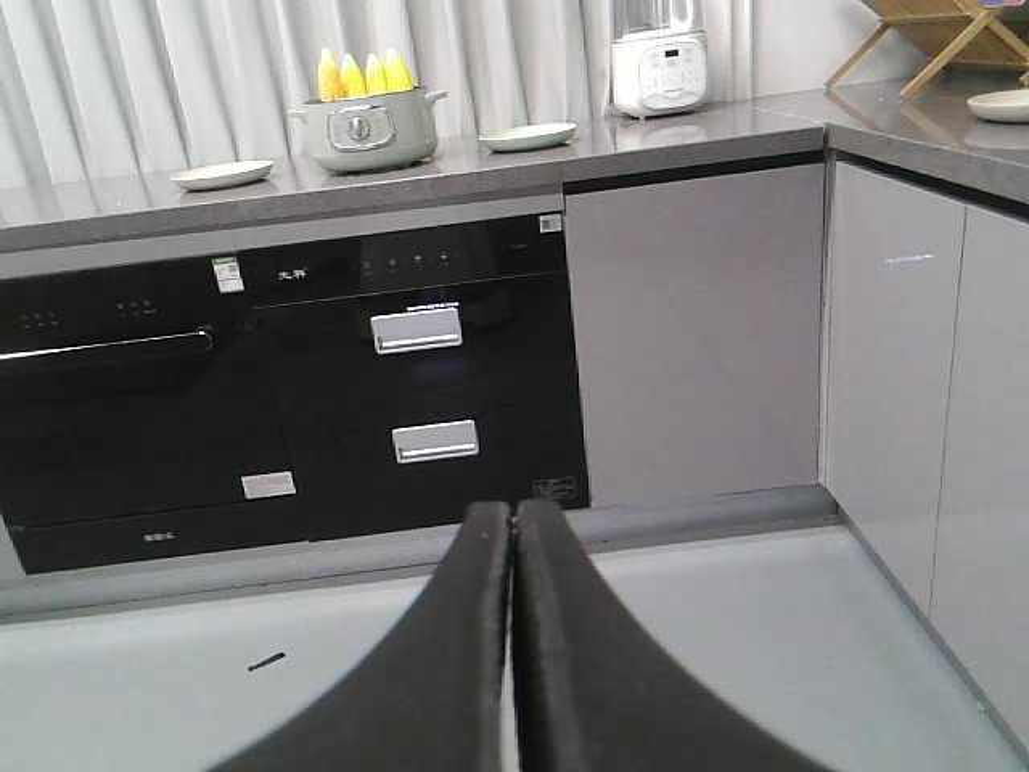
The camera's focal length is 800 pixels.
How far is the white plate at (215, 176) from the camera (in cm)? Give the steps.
Real size ≈ 17.1 cm
Edge pixels: (176, 182), (268, 169)
Size in pixels = √((268 − 176)² + (182 − 169)²) = 93 px
Distance = focal length × real size ÷ size in pixels = 800 × 17.1 ÷ 93 = 147.1 cm
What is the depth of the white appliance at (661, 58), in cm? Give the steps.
Real size ≈ 21.2 cm
Edge pixels: (611, 58), (706, 58)
Size in pixels = 706 − 611 = 95 px
Distance = focal length × real size ÷ size in pixels = 800 × 21.2 ÷ 95 = 178.5 cm
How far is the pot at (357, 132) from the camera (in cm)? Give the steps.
Real size ≈ 23.8 cm
Edge pixels: (308, 139), (434, 123)
Size in pixels = √((434 − 308)² + (139 − 123)²) = 127 px
Distance = focal length × real size ÷ size in pixels = 800 × 23.8 ÷ 127 = 149.9 cm
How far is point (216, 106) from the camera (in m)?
1.958
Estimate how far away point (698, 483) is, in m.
1.654
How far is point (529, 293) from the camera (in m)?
1.481
